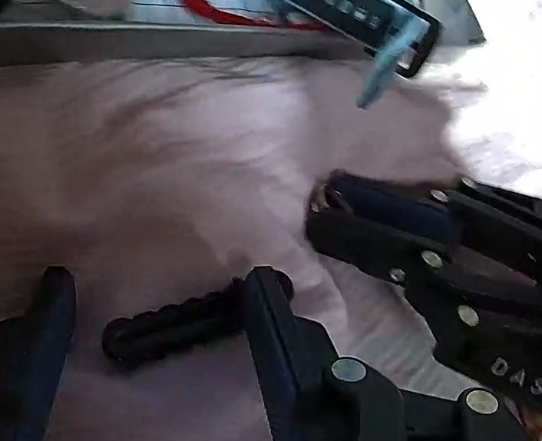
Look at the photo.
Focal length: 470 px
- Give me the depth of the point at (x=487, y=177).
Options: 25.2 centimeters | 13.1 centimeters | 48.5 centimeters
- 25.2 centimeters
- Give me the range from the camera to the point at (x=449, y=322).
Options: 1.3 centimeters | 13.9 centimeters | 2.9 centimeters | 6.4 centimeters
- 13.9 centimeters
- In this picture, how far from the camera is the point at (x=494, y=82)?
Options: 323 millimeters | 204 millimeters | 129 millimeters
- 323 millimeters
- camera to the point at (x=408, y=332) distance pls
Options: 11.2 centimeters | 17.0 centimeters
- 17.0 centimeters
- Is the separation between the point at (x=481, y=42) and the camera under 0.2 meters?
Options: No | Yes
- No
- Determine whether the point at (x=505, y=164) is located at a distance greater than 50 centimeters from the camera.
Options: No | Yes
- No
